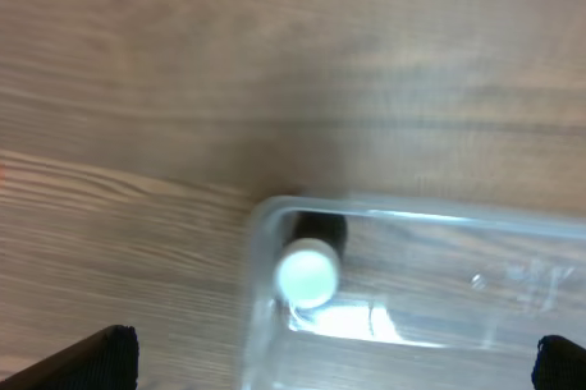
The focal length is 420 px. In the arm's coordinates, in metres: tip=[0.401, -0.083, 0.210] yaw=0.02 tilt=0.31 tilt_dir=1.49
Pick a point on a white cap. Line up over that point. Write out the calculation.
White cap: pixel (308, 264)
Where the gripper would land: (325, 242)
Error right in the picture ~ -0.008 m
Error up in the picture ~ -0.009 m
Picture right, in the arm's axes = (cos(yaw), sin(yaw)) = (cos(0.02), sin(0.02)) = (1.000, 0.020)
Picture up, in the arm's axes = (-sin(yaw), cos(yaw)) = (-0.020, 1.000)
Move = error right * picture right + error up * picture up = -0.008 * (1.000, 0.020) + (-0.009) * (-0.020, 1.000) = (-0.008, -0.009) m
Goal = tip + move = (0.401, -0.083) + (-0.008, -0.009) = (0.393, -0.092) m
Distance to move = sqrt((-0.008)**2 + (-0.009)**2) = 0.012 m
Already lined up (within 0.02 m)? 0.012 < 0.02, so yes
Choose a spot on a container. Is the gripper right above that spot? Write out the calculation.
Container: pixel (474, 279)
Where the gripper would land: (325, 242)
Error right in the picture ~ 0.115 m
Error up in the picture ~ -0.055 m
Picture right, in the arm's axes = (cos(yaw), sin(yaw)) = (cos(0.02), sin(0.02)) = (1.000, 0.020)
Picture up, in the arm's axes = (-sin(yaw), cos(yaw)) = (-0.020, 1.000)
Move = error right * picture right + error up * picture up = 0.115 * (1.000, 0.020) + (-0.055) * (-0.020, 1.000) = (0.116, -0.053) m
Goal = tip + move = (0.401, -0.083) + (0.116, -0.053) = (0.517, -0.136) m
Distance to move = sqrt(0.116**2 + (-0.053)**2) = 0.128 m
Lined up (within 0.02 m)? 0.128 >= 0.02, so no
